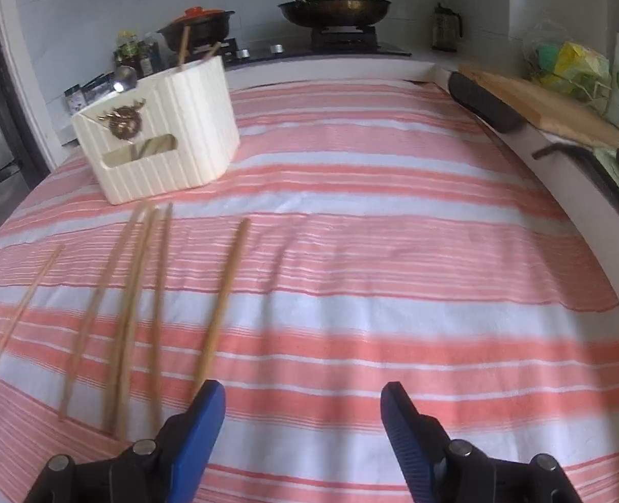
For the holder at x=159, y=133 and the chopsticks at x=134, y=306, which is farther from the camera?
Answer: holder
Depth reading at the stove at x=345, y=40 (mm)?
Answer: 747
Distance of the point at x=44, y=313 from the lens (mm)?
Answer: 206
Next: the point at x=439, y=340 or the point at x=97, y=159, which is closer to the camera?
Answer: point at x=439, y=340
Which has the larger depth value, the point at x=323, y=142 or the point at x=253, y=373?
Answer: point at x=323, y=142
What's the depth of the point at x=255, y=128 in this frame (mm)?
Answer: 423
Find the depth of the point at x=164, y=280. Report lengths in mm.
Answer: 216
